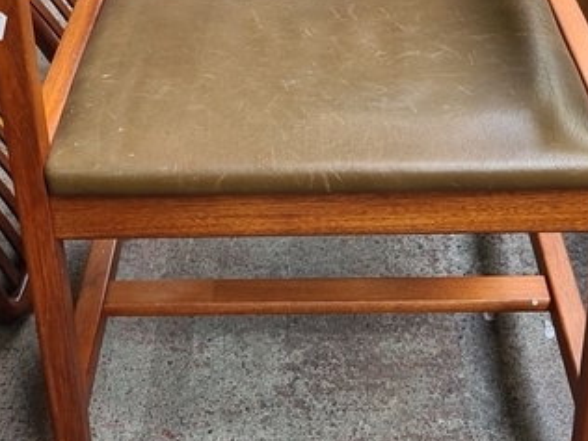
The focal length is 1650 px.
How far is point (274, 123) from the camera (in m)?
1.407
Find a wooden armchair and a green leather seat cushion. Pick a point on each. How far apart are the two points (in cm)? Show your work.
Wooden armchair: pixel (337, 28), depth ≈ 154.1 cm
Green leather seat cushion: pixel (326, 82), depth ≈ 145.9 cm
Difference in the image plane ≈ 5.2 cm
Depth difference = 154.1 − 145.9 = 8.2 cm
Total distance = √(difference in the image plane² + depth difference²) = √(5.2² + 8.2²) = 9.7 cm
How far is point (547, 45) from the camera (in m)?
1.508
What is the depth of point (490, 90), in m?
1.439
